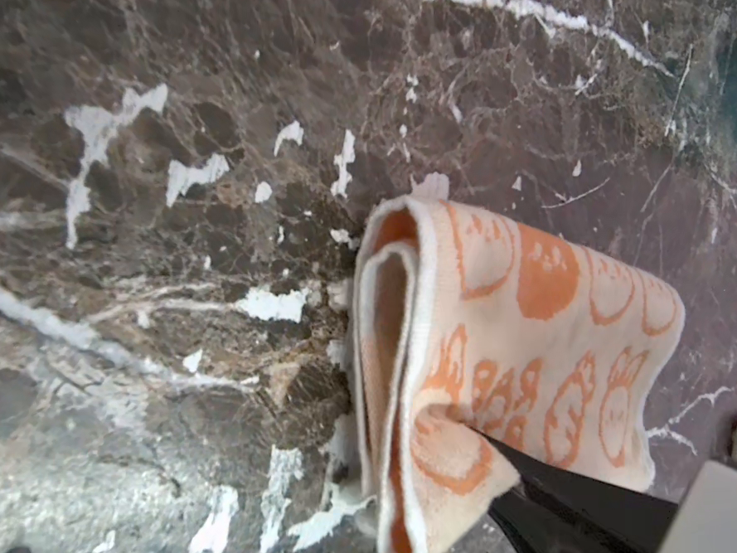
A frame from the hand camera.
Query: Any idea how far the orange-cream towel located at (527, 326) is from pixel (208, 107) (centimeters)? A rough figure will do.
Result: Somewhere around 16 cm.
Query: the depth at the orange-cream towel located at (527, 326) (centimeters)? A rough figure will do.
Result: 25 cm from the camera.
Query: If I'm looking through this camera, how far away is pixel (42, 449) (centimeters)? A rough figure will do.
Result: The depth is 13 cm.
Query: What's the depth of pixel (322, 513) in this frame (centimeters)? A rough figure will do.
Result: 21 cm or so.
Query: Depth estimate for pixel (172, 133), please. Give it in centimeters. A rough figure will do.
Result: Its depth is about 14 cm.
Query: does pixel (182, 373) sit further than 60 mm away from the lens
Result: Yes
